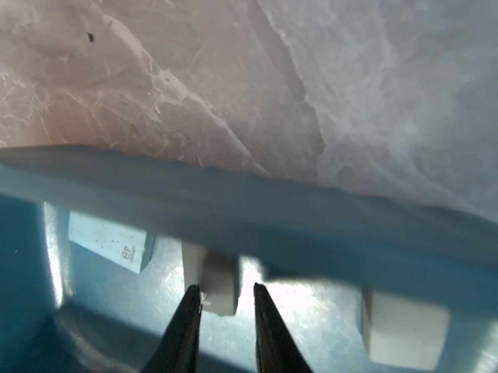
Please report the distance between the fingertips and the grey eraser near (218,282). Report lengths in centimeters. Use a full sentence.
Right now, the grey eraser near (218,282) is 0.7 centimeters from the gripper tips.
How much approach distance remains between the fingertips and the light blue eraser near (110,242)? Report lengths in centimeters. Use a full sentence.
Along where the gripper points, the separation between its tips and the light blue eraser near (110,242) is 2.0 centimeters.
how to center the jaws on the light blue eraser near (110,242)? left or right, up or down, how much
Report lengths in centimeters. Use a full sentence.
To center the light blue eraser near (110,242) on the tool axis, the gripper moves 5.9 centimeters to the left and 1.0 centimeters up.
